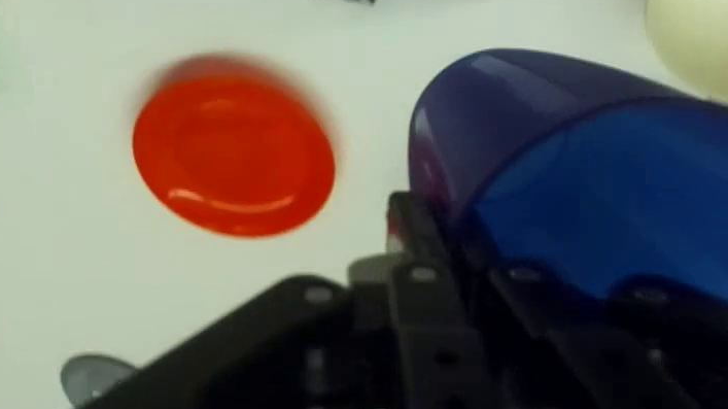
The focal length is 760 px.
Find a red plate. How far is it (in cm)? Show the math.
Location: (234, 155)
Opposite edges: (153, 89), (317, 212)
Span in pixels = sqrt((317 - 153)**2 + (212 - 89)**2) = 205 px
True span ~ 9.6 cm
Depth = focal length * true span / span in pixels = 760 * 9.6 / 205 = 35.6 cm
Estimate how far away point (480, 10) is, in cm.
29.2
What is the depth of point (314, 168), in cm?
34.5
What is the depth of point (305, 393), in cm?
12.3
